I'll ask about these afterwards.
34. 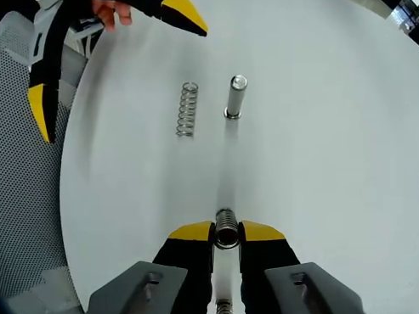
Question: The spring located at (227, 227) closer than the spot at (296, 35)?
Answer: Yep

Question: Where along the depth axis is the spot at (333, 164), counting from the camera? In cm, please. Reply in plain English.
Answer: 15 centimetres from the camera.

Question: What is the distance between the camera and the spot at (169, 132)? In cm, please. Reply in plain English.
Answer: It's 17 centimetres away.

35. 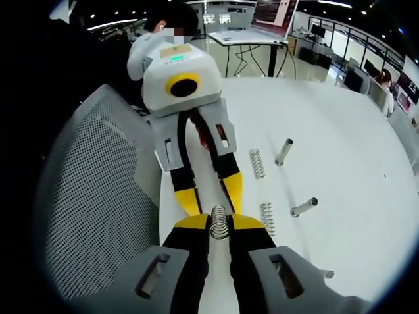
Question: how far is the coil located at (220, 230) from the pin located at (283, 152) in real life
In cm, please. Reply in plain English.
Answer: ~16 centimetres

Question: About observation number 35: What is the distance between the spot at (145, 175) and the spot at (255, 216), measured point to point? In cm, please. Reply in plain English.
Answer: I get 20 centimetres.

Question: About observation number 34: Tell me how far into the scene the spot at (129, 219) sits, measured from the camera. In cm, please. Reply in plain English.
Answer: 15 centimetres or so.

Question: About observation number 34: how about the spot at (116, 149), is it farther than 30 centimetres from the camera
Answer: Nope

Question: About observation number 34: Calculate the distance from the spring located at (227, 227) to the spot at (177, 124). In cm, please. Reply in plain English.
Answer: ~10 centimetres

